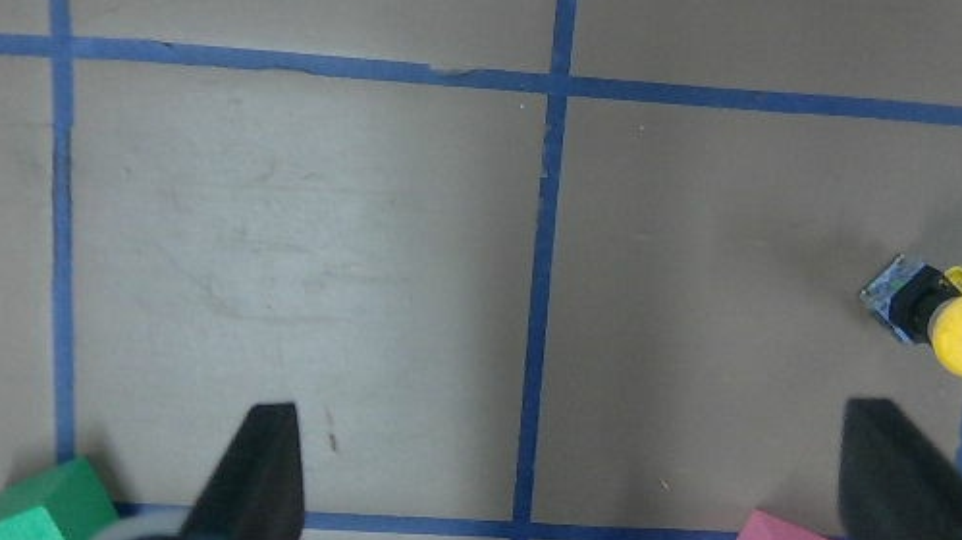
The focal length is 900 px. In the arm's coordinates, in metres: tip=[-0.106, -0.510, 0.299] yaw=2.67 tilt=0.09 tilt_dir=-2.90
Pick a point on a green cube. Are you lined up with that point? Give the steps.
Green cube: at (29, 537)
Where the gripper would land: (503, 187)
Error right in the image ≈ -0.225 m
Error up in the image ≈ -0.151 m
Image right, in the arm's axes = (cos(yaw), sin(yaw)) = (cos(2.67), sin(2.67)) = (-0.891, 0.454)
Image up, in the arm's axes = (-sin(yaw), cos(yaw)) = (-0.454, -0.891)
Move = error right × image right + error up × image up = -0.225 × (-0.891, 0.454) + (-0.151) × (-0.454, -0.891) = (0.269, 0.032) m
Goal = tip + move = (-0.106, -0.510) + (0.269, 0.032) = (0.163, -0.478) m
Distance to move = √(0.269² + 0.032²) = 0.271 m
Lined up (within 0.02 m)? 0.271 ≥ 0.02, so no
